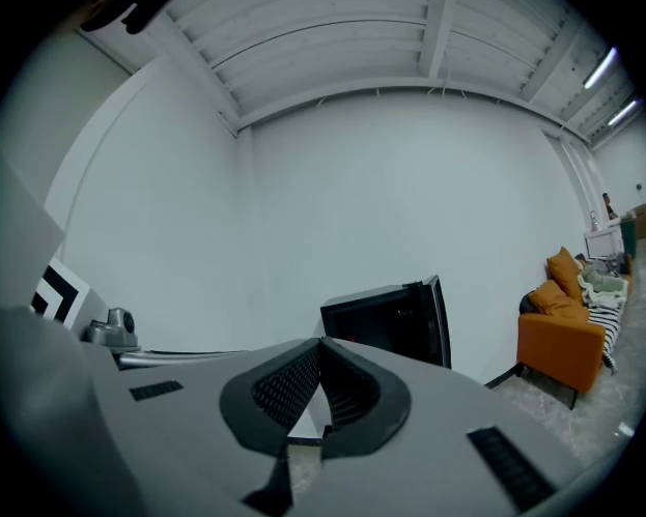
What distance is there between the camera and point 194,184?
27.78 inches

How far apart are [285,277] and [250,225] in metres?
0.434

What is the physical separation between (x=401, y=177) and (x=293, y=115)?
1.138 meters

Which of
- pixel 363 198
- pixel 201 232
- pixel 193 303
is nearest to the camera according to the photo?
pixel 193 303

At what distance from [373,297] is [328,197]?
71.3cm

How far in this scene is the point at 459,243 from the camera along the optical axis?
80.7cm

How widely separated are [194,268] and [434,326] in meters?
1.044

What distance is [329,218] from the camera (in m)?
0.961

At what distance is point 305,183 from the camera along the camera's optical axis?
1019 mm

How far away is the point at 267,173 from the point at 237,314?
1.021 m

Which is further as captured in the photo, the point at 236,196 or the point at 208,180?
the point at 236,196

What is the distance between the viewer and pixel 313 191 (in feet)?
3.288

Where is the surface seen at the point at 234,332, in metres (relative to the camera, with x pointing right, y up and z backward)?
(-0.488, -0.408, -0.752)

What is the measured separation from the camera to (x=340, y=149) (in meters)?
1.015

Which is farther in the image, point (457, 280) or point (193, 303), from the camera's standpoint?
point (457, 280)

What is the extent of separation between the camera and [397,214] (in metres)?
0.895

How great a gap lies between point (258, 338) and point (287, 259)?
21.25 inches

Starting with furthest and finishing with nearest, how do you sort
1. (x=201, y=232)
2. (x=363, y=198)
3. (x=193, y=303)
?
(x=363, y=198), (x=201, y=232), (x=193, y=303)

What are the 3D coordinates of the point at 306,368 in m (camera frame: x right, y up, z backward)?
(-0.009, -0.064, -0.079)

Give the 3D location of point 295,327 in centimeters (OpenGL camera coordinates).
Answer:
(-17.2, -42.9, -91.1)

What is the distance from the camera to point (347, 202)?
0.954m

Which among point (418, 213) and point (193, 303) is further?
point (418, 213)

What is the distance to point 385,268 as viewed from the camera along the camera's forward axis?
2.857 feet
